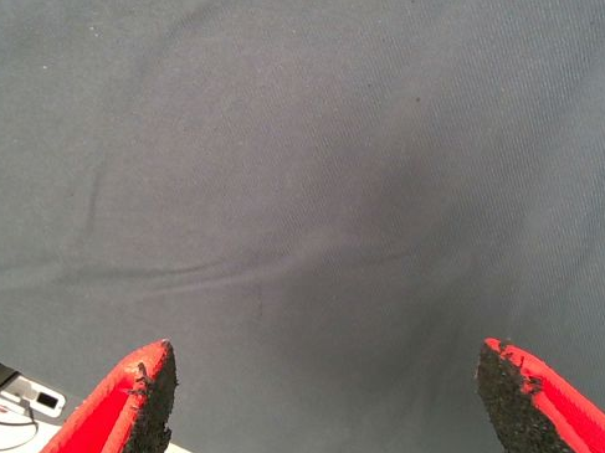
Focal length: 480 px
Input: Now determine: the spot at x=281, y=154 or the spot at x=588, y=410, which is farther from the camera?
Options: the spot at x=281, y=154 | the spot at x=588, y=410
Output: the spot at x=281, y=154
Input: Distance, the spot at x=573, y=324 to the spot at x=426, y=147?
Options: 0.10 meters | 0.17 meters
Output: 0.10 meters
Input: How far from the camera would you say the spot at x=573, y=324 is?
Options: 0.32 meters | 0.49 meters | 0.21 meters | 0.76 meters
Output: 0.21 meters
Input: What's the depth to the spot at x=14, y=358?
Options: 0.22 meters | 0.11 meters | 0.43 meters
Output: 0.22 meters
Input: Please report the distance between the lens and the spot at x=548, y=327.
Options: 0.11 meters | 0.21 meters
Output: 0.21 meters
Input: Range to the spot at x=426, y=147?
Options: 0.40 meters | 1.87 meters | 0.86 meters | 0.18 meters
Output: 0.18 meters
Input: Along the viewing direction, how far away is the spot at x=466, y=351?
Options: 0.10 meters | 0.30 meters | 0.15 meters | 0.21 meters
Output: 0.21 meters
